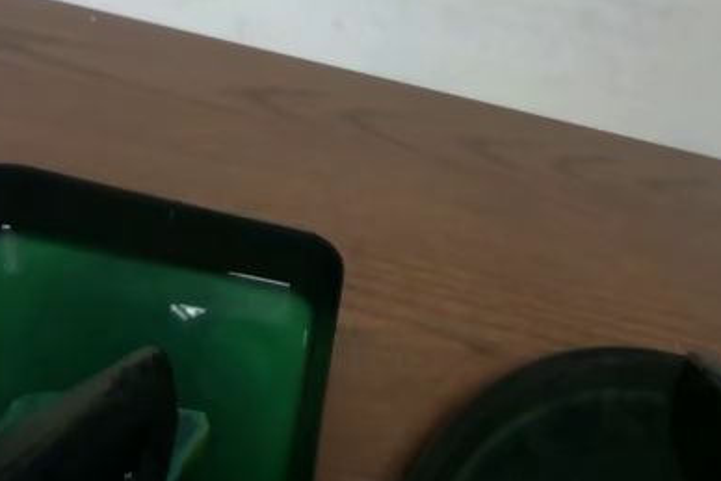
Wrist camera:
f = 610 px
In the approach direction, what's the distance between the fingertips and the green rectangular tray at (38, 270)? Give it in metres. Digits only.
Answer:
0.165
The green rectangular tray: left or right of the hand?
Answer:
left
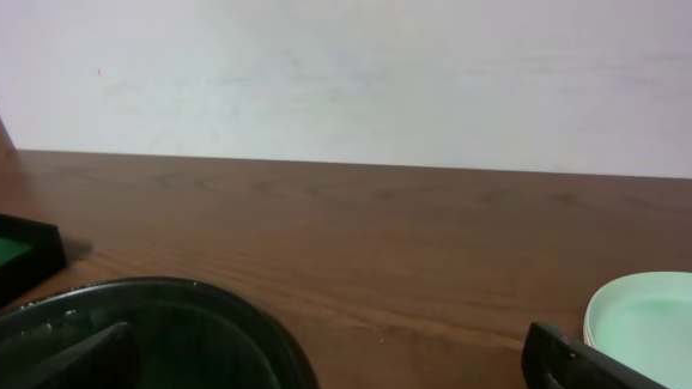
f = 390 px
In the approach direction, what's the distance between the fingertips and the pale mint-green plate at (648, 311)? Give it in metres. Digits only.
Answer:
0.172
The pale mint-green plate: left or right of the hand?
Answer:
right
